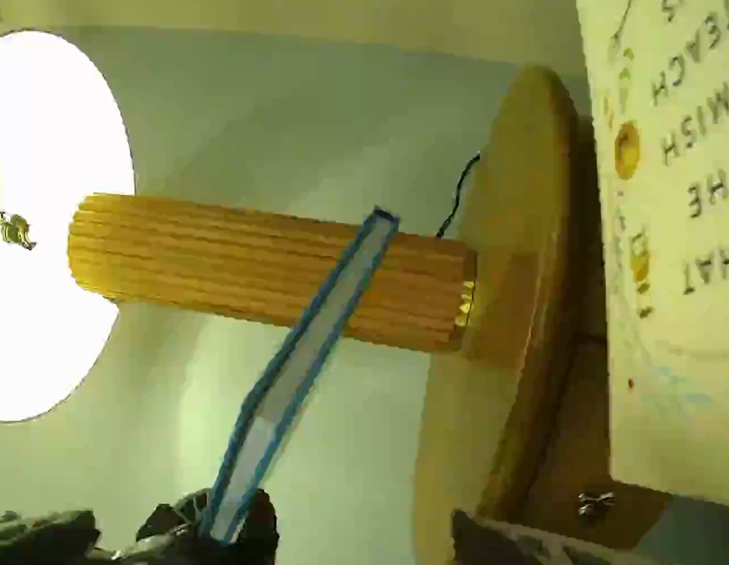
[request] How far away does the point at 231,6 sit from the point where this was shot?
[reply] Approximately 1267 mm
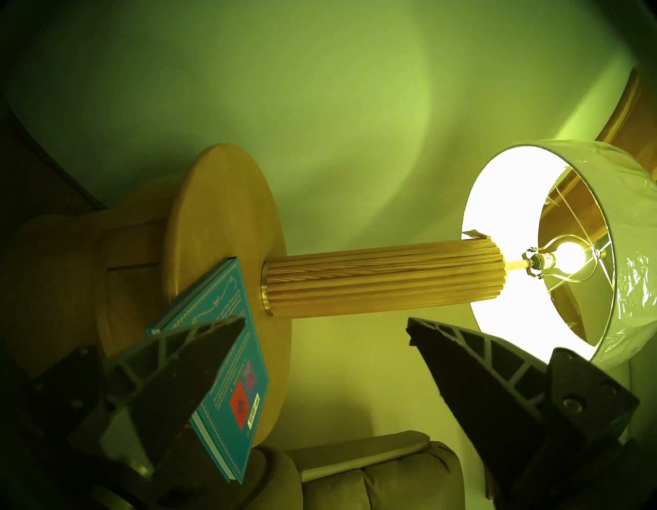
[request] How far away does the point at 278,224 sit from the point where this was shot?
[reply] Approximately 605 mm
